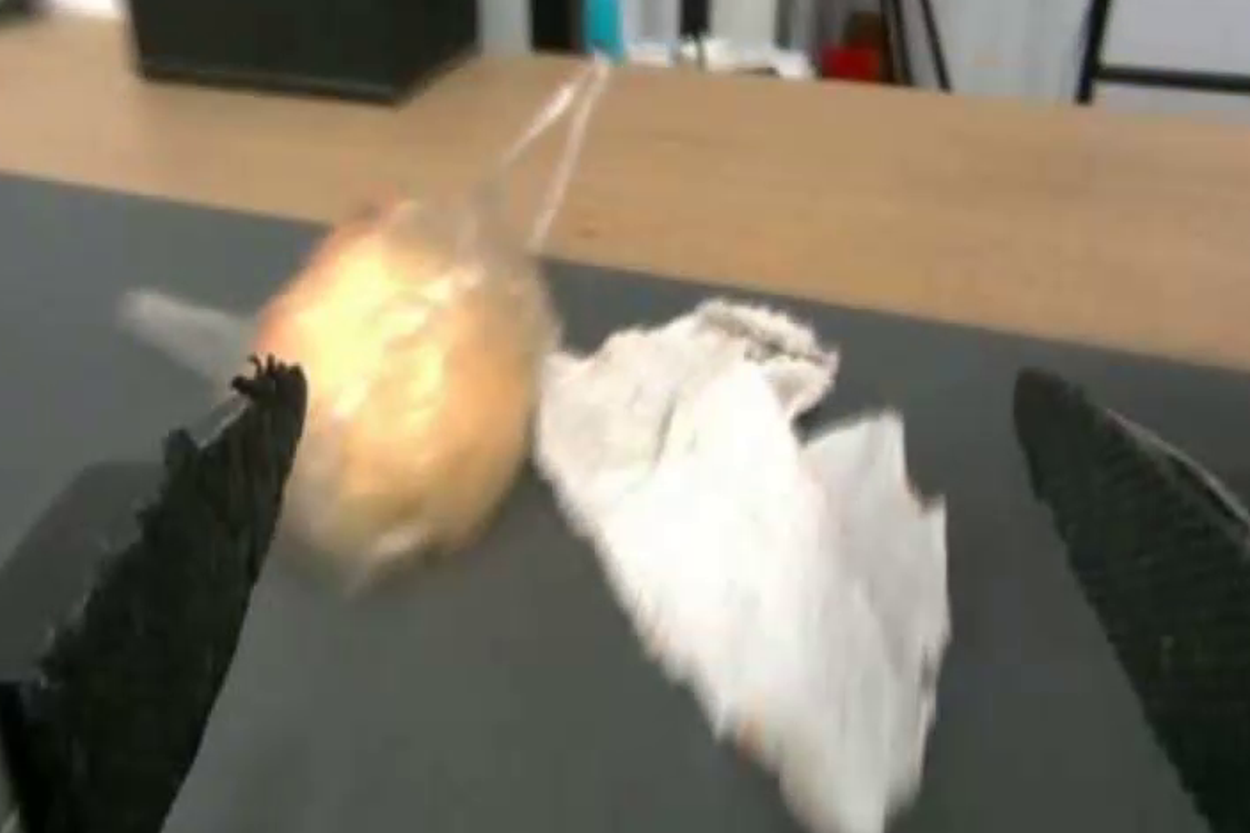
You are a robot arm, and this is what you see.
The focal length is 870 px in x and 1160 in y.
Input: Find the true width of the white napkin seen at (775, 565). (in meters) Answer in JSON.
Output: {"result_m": 0.080}
